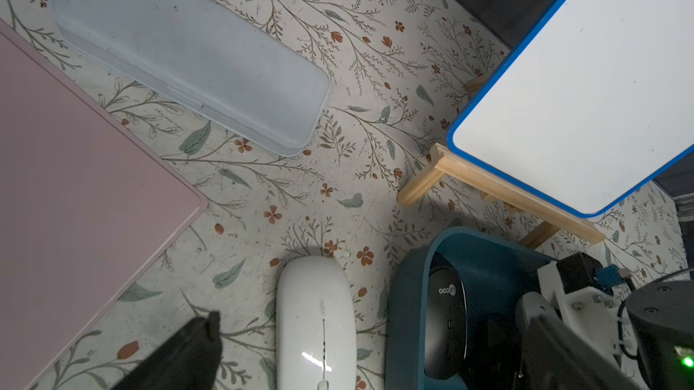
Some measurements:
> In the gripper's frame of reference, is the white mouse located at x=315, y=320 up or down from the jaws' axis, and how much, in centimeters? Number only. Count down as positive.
12.2
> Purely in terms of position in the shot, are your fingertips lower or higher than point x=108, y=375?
higher
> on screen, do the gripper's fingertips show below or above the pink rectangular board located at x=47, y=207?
below
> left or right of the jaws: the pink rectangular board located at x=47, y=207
left
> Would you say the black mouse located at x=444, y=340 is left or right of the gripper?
right
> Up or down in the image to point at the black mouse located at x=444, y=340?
down
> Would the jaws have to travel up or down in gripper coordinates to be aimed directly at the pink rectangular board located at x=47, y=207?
down
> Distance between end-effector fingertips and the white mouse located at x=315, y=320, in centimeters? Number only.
15.9
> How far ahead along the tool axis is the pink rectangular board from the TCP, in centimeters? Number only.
10.6
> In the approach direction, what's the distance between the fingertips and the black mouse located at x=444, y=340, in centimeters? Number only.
12.0
